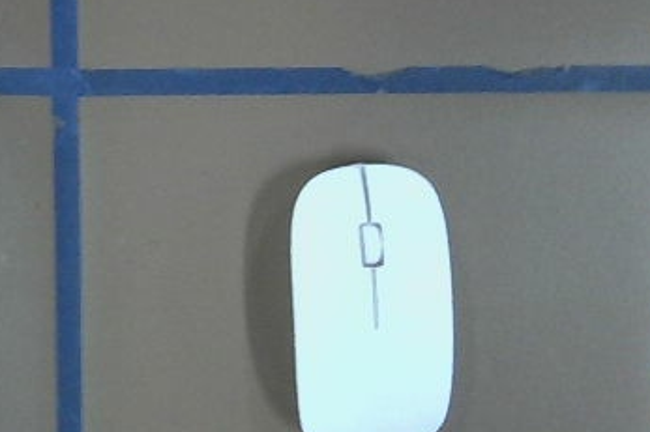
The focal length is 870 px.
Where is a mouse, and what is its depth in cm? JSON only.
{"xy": [373, 302], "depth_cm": 31.1}
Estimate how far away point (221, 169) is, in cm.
32.6
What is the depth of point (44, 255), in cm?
32.9
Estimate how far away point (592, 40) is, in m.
0.323
